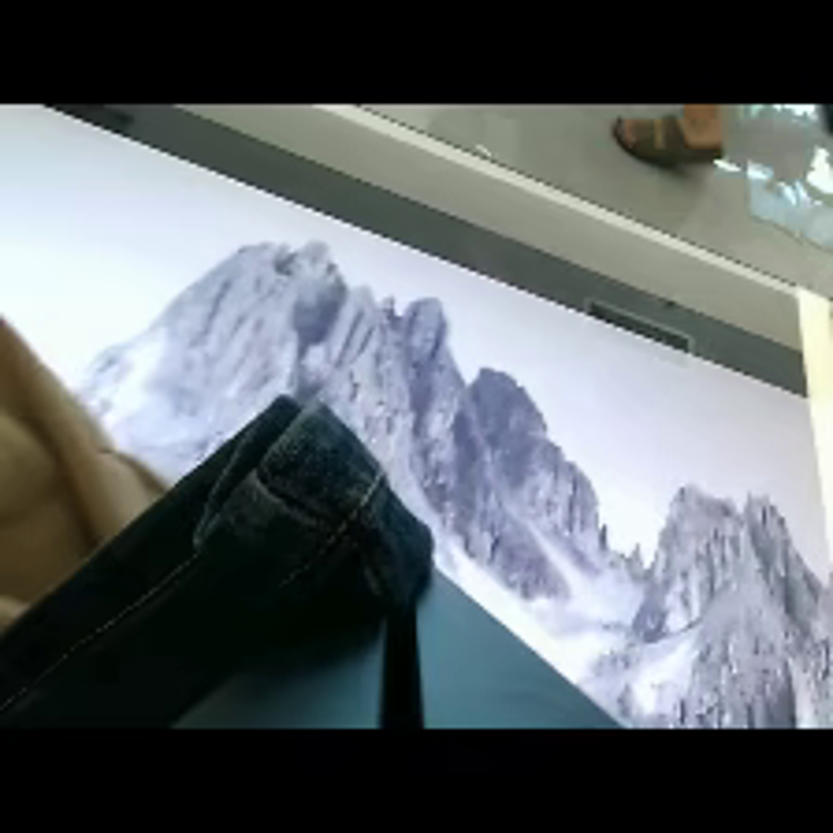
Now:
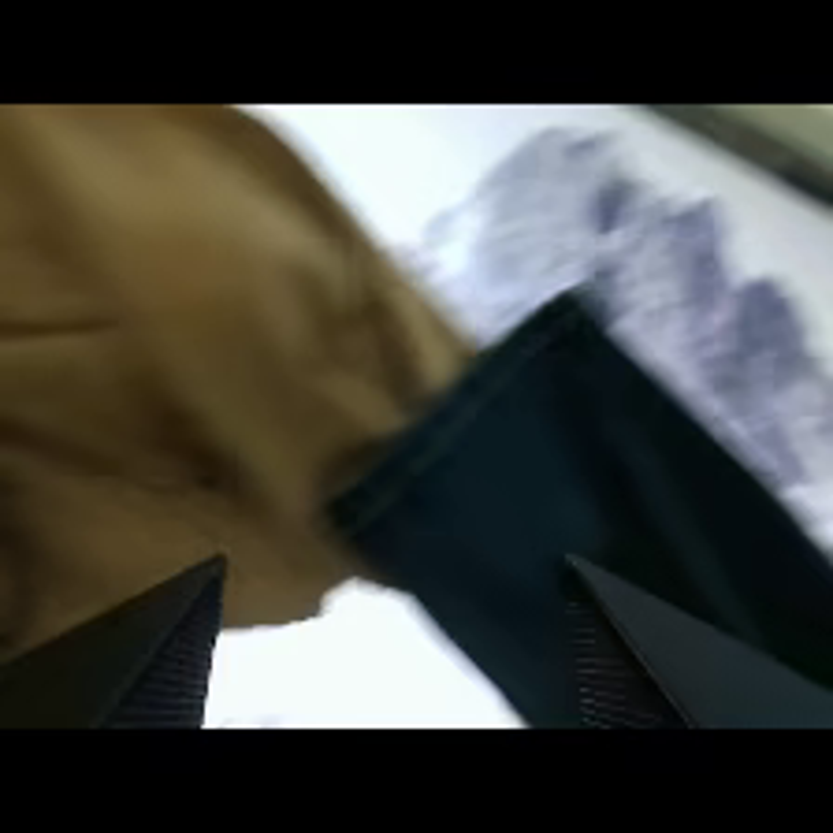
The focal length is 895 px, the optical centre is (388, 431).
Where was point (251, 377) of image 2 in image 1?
out of view
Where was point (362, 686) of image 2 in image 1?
out of view
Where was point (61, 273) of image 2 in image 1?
out of view
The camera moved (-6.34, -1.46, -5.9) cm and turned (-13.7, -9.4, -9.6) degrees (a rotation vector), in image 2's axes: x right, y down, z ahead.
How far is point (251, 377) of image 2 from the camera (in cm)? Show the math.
Match in image 1: out of view, so can't triangulate
Depth by eye ≈ 40.3 cm
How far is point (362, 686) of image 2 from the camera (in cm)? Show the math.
Match in image 1: out of view, so can't triangulate
Depth by eye ≈ 42.1 cm
